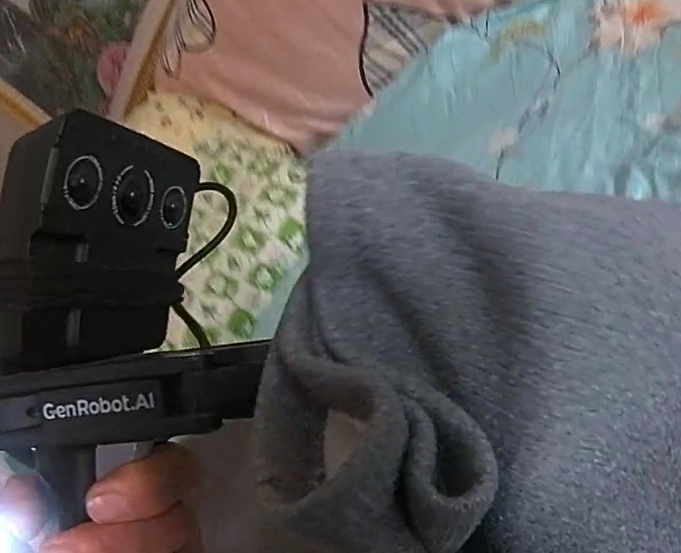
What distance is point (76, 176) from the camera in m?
0.147

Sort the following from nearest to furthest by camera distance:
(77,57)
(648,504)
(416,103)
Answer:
(648,504), (416,103), (77,57)

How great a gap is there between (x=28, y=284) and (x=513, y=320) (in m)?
0.138

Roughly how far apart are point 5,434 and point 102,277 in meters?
0.061

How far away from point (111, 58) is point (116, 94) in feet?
0.395

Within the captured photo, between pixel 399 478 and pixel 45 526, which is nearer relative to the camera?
pixel 399 478

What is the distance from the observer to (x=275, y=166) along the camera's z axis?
2.343 ft

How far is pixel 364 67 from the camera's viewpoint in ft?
2.110

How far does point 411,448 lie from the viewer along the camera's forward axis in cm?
9.2

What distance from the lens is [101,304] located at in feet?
0.530

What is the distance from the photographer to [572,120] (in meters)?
0.336

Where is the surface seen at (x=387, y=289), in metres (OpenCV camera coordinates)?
(0.011, 0.003, 0.115)

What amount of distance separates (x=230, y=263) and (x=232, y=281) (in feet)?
0.078

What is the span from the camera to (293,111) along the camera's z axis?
74.6 centimetres

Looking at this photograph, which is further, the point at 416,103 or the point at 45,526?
the point at 416,103

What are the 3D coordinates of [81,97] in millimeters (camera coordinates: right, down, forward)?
(-773, -558, 1329)

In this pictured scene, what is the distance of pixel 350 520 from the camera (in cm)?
8.7

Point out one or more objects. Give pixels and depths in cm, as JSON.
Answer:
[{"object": "pants", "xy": [600, 401], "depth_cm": 9.4}]
